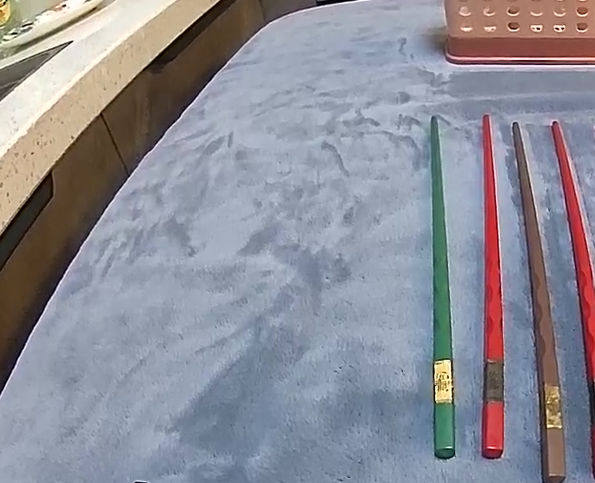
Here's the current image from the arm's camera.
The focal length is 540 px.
Depth of pixel x=260, y=158 from the viewer?
36.2 centimeters

What's the distance to pixel x=110, y=147 from the camera position?
48.4 centimeters

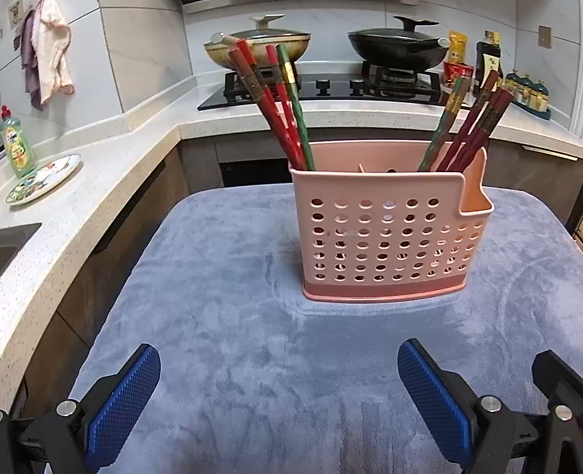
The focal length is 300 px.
Depth of pixel x=455, y=213 from the viewer?
22.4 centimeters

What's the distance to pixel x=98, y=431 from the camera position?
5.5 centimeters

